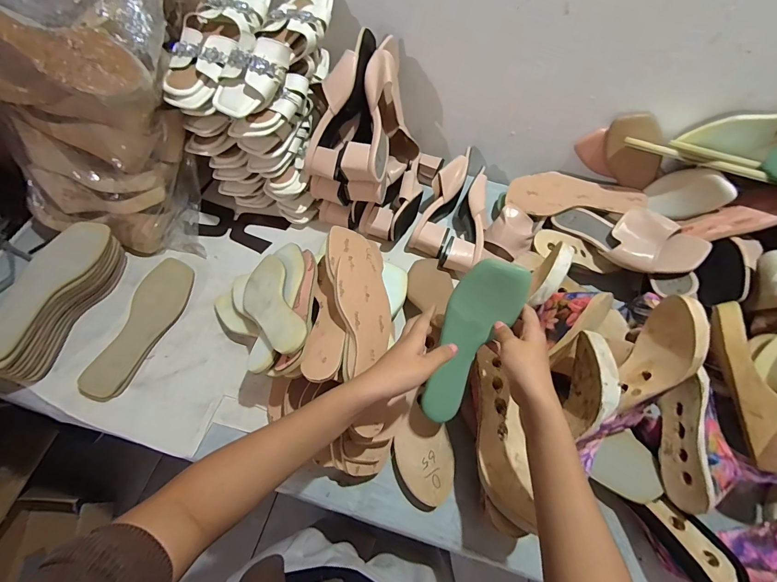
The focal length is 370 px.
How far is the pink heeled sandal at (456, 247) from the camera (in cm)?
70.6
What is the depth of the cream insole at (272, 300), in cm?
53.9
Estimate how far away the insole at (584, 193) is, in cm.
68.7
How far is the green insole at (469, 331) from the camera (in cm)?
47.7
